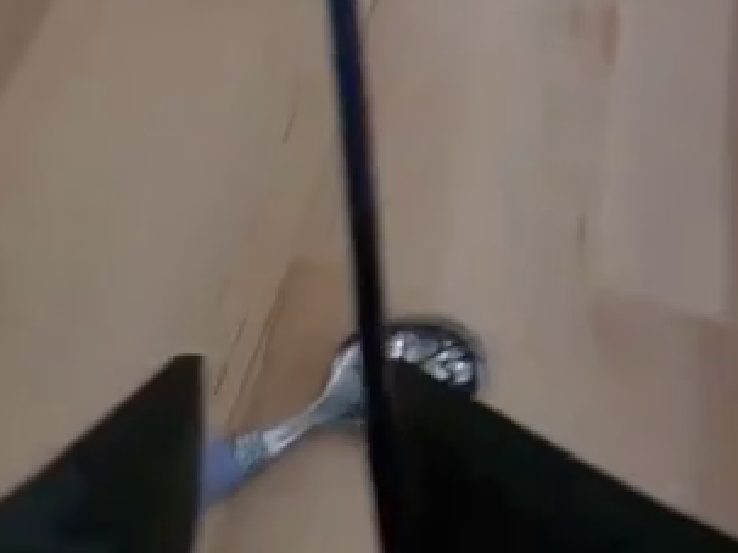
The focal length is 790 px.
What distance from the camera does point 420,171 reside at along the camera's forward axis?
0.885 ft

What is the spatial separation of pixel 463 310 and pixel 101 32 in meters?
0.159

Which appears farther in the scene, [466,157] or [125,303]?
[466,157]

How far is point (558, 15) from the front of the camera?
31.6cm

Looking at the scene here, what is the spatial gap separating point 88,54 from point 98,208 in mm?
64

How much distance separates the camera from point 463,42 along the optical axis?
301 millimetres

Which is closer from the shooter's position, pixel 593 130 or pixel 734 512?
pixel 734 512

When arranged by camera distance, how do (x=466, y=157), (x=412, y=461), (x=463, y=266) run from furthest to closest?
(x=466, y=157) > (x=463, y=266) > (x=412, y=461)

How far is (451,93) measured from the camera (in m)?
0.288

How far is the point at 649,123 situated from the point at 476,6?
0.250ft

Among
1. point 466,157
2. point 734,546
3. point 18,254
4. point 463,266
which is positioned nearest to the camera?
point 734,546

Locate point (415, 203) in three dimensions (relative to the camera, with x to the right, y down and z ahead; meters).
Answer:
(0.014, -0.024, 0.264)

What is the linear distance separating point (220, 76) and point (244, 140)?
0.028 metres

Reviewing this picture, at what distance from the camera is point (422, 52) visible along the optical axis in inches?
11.59

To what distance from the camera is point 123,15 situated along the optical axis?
0.276 m

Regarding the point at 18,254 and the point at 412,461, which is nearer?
the point at 412,461

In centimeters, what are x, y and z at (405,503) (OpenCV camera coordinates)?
(0.4, 2.7, 9.5)

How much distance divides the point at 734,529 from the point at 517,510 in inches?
7.60

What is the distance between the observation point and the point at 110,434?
0.250ft

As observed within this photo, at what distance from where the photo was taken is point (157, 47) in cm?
27.2

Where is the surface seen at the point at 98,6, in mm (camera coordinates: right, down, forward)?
(-99, -100, 276)

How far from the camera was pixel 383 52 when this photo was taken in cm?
29.1

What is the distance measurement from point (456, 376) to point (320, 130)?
0.313 feet
